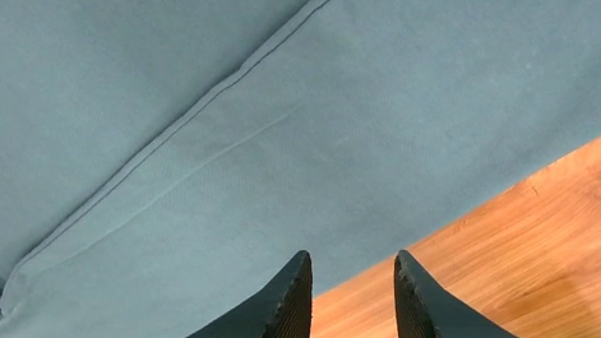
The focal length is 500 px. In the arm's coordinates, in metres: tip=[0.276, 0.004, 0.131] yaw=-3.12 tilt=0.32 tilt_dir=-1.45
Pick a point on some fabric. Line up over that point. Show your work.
Fabric: pixel (497, 28)
Spot straight below the gripper: (362, 118)
Gap right in the picture ~ 0.060 m
Gap up in the picture ~ 0.045 m
Picture right, in the arm's axes = (cos(yaw), sin(yaw)) = (cos(-3.12), sin(-3.12)) = (-1.000, -0.022)
Picture up, in the arm's axes = (-sin(yaw), cos(yaw)) = (0.022, -1.000)
Move = gap right * picture right + gap up * picture up = 0.060 * (-1.000, -0.022) + 0.045 * (0.022, -1.000) = (-0.059, -0.046) m
Target = tip + move = (0.276, 0.004) + (-0.059, -0.046) = (0.217, -0.042) m
Distance to move = sqrt((-0.059)**2 + (-0.046)**2) = 0.075 m
Lined up to begin with (within 0.02 m)? 0.075 >= 0.02, so no
